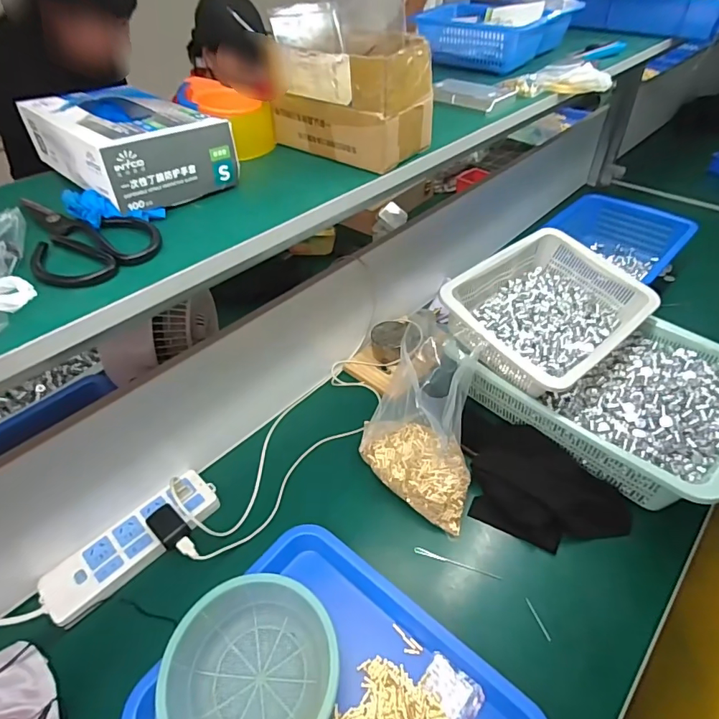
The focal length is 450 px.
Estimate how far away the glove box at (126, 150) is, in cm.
47.6
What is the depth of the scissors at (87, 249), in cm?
40.5
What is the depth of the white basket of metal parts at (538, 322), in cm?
76.4
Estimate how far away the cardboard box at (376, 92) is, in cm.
51.1
